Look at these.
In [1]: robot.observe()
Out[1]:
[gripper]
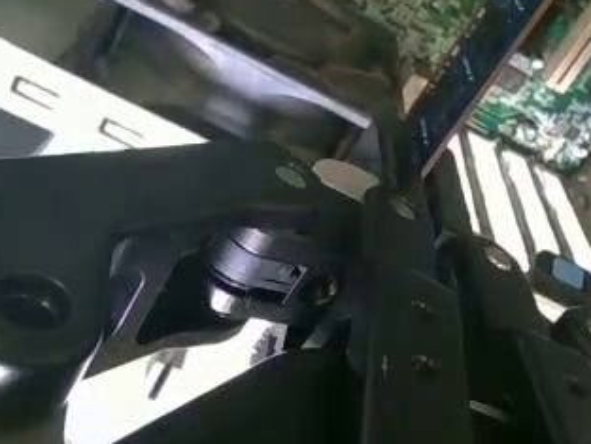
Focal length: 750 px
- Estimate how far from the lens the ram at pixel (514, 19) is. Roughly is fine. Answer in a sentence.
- Measured from the camera, the ram at pixel (514, 19) is 136 mm away.
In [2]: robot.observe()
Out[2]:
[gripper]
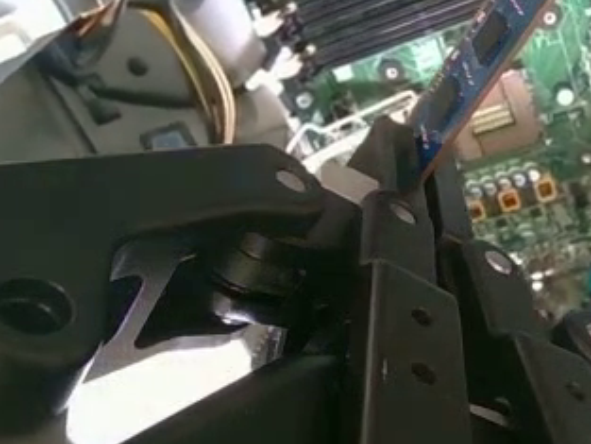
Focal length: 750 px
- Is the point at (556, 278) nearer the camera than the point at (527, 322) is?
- no
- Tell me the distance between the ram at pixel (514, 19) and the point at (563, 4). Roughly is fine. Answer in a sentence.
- The distance separating the ram at pixel (514, 19) and the point at (563, 4) is roughly 205 mm.
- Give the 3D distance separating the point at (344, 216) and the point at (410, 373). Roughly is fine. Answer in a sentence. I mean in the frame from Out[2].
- A straight line from the point at (344, 216) to the point at (410, 373) would be 41 mm long.
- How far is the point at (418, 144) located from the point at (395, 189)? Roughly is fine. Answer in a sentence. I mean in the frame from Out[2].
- The distance separating the point at (418, 144) and the point at (395, 189) is roughly 15 mm.
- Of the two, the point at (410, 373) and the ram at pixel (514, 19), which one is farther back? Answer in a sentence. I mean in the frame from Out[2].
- Of the point at (410, 373) and the ram at pixel (514, 19), the one sitting further away is the ram at pixel (514, 19).
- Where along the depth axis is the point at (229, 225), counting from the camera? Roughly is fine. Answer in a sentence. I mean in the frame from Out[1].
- The picture puts the point at (229, 225) at a depth of 105 mm.
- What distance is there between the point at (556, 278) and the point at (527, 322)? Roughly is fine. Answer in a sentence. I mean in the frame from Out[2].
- The actual distance between the point at (556, 278) and the point at (527, 322) is close to 302 mm.
